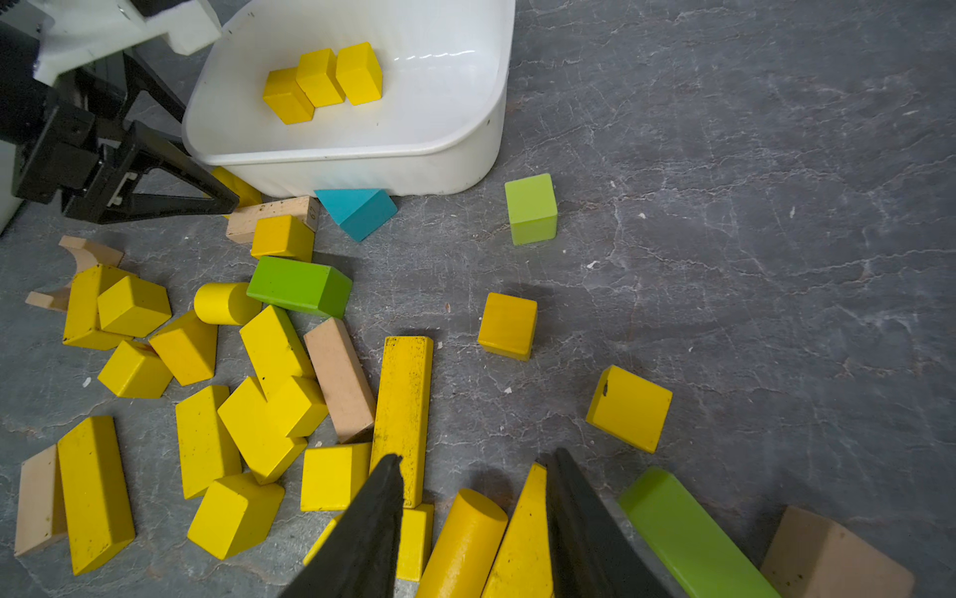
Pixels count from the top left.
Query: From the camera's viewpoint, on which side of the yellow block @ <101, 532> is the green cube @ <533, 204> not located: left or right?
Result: Left
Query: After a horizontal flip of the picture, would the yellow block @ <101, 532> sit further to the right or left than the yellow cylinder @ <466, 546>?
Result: Right
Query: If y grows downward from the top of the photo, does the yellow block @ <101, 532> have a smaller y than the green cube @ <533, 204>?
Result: No
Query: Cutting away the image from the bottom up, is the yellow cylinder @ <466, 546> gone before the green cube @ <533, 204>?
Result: Yes
